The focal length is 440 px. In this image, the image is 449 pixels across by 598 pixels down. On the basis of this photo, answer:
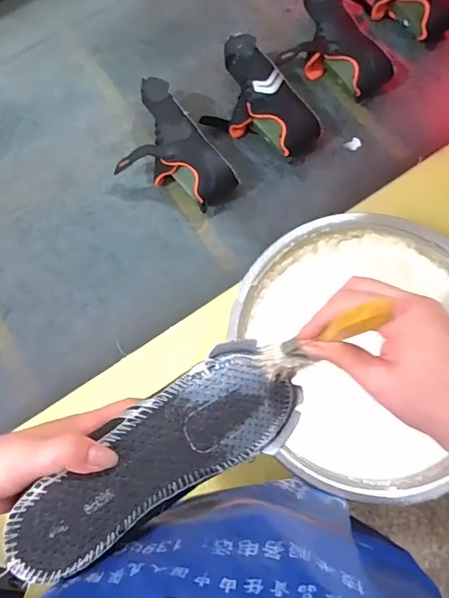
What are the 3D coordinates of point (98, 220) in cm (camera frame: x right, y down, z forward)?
(-20.9, -13.0, 74.0)

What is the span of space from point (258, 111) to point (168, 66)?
0.737ft

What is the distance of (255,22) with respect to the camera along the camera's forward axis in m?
0.860

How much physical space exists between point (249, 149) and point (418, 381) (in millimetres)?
596

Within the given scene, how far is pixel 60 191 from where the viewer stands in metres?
0.752

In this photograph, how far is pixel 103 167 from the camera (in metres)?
0.768

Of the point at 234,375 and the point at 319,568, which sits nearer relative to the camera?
the point at 319,568

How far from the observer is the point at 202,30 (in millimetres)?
852

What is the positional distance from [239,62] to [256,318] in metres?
0.476

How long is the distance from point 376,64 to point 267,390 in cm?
66.7

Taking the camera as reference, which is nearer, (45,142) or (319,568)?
(319,568)

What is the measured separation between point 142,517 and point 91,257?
1.597 feet

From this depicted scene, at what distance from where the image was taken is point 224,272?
0.706 metres

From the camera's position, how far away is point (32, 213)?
0.741m

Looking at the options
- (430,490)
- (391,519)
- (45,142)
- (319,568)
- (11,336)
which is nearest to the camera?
(319,568)

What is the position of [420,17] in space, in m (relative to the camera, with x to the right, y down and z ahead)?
(0.365, -0.523, 0.809)

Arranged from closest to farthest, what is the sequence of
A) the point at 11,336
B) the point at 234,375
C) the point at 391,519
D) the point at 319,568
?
the point at 319,568, the point at 234,375, the point at 11,336, the point at 391,519

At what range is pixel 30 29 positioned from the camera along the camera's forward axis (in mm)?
842

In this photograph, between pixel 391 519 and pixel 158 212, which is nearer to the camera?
pixel 158 212

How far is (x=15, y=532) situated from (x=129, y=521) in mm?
70

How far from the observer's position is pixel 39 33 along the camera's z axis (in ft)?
2.742

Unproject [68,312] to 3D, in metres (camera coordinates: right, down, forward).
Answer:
(-0.238, 0.021, 0.683)

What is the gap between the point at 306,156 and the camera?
75.9 centimetres
